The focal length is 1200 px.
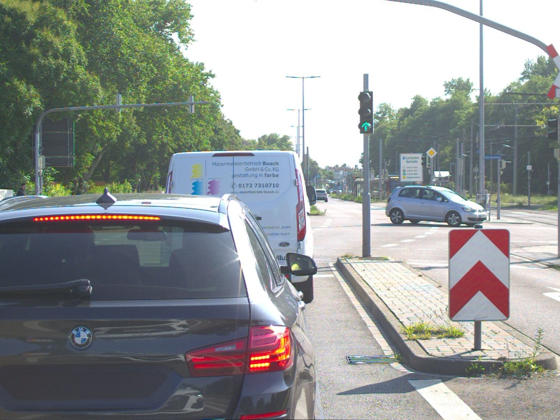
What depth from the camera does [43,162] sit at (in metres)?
64.5

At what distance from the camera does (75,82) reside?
59.5m

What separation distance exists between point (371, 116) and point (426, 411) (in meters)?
15.2

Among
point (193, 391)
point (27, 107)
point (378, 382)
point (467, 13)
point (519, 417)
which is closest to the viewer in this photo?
point (193, 391)

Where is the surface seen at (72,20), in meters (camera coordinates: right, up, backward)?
(-10.44, 9.46, -60.29)

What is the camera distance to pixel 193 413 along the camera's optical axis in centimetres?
455

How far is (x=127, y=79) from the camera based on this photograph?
65.8 metres

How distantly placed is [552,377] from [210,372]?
17.9 feet

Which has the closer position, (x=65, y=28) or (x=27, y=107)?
(x=27, y=107)

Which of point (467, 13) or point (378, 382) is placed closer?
point (378, 382)

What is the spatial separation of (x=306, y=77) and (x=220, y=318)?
2917 inches

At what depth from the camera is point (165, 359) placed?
4.53 m

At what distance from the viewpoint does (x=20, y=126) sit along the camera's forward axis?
56248mm

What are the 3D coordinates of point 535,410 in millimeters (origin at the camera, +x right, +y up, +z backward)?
(1751, -1366, -8237)

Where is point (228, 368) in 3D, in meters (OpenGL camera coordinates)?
(-0.20, -0.61, -4.62)

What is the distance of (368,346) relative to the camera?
11.4 metres

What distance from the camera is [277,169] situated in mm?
14803

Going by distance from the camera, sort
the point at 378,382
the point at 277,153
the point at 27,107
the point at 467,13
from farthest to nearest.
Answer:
the point at 27,107 → the point at 467,13 → the point at 277,153 → the point at 378,382

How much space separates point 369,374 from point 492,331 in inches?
91.1

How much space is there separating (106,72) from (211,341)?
63555mm

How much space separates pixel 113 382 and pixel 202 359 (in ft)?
1.19

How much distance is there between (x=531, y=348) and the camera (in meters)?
10.3

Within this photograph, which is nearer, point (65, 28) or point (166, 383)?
point (166, 383)
